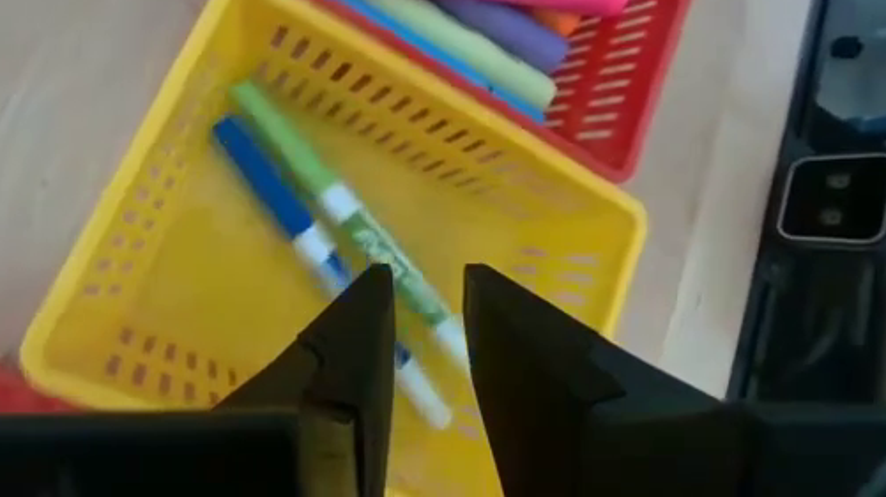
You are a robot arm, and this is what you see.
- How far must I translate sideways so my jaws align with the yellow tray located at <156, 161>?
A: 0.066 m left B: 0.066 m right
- A
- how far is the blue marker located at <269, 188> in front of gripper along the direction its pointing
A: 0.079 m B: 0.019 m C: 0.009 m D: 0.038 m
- A
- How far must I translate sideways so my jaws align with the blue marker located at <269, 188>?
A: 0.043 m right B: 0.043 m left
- B
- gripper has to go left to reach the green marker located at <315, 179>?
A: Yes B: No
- A
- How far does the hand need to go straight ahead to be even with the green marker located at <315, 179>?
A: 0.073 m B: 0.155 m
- A
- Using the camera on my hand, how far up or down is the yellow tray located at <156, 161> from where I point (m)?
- 0.010 m up
